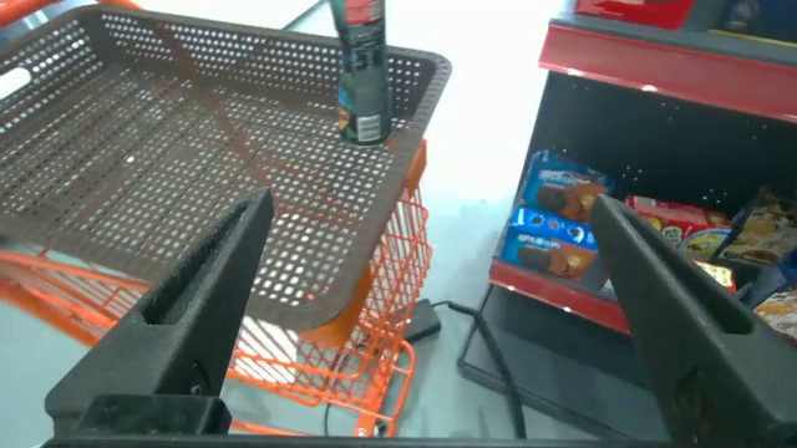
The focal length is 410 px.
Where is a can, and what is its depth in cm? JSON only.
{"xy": [363, 75], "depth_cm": 42.8}
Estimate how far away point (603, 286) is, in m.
0.73
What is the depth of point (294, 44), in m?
0.52
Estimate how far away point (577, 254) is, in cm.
69.9
